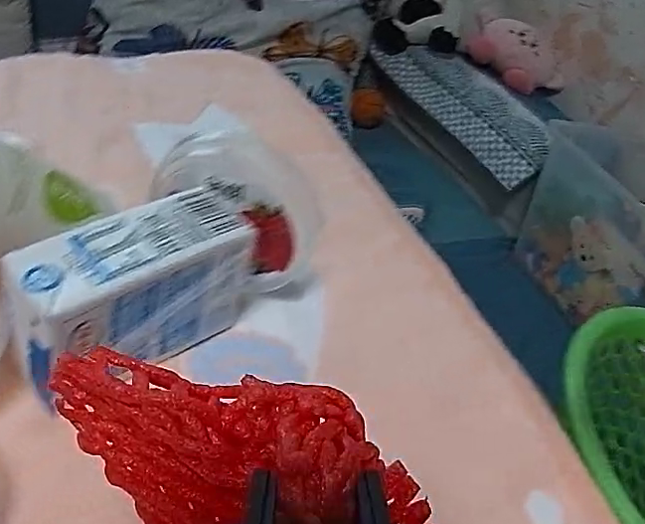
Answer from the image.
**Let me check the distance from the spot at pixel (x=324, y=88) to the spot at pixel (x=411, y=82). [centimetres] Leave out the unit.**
21.5

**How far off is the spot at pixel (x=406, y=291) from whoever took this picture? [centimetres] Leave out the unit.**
37.1

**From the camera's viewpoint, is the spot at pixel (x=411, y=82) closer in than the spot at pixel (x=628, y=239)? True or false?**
False

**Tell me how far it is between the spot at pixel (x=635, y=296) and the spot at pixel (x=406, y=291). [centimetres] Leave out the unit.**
59.0

